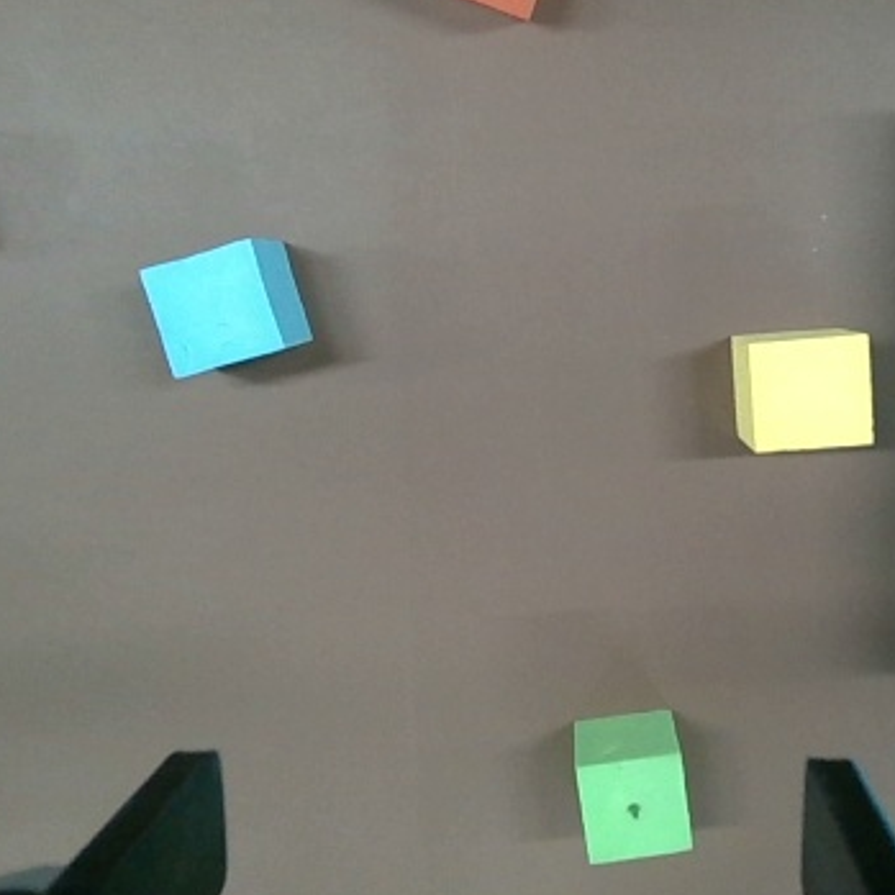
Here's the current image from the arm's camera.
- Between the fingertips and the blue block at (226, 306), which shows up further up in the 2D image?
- the blue block at (226, 306)
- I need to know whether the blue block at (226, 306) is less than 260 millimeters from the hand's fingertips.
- no
